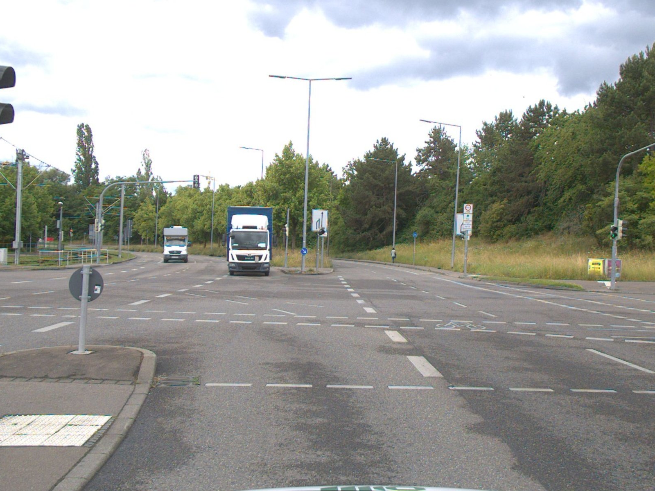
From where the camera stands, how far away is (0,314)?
14.2 m

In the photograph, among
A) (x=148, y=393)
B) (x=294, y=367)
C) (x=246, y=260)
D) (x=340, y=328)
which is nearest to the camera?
(x=148, y=393)

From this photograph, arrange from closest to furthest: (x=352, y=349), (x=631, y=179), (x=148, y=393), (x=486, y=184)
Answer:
(x=148, y=393)
(x=352, y=349)
(x=631, y=179)
(x=486, y=184)

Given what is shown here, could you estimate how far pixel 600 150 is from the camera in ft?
172

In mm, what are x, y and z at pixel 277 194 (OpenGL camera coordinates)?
(-4480, 4327, -59198)

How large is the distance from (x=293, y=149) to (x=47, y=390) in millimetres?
55033

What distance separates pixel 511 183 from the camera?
2635 inches

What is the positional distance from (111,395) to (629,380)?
5904 mm

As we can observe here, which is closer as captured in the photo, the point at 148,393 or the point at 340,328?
the point at 148,393

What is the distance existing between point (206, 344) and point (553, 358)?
16.8 feet

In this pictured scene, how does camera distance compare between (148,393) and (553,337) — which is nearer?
(148,393)

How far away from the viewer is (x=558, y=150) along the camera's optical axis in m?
58.4

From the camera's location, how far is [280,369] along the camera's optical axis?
8273mm

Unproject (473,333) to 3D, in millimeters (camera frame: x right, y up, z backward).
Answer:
(2717, -1551, -12225)

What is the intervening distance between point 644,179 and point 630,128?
4.03 metres

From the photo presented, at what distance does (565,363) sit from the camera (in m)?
9.00

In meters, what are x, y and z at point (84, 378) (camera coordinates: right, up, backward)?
(-2.69, -1.40, -7.39)

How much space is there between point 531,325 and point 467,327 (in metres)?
1.58

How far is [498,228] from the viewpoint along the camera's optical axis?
6881 centimetres

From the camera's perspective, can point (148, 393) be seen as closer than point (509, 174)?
Yes

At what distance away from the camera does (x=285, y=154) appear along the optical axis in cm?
6013

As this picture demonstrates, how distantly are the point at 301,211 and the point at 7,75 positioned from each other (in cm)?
5397

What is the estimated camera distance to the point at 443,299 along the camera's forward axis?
21903 mm
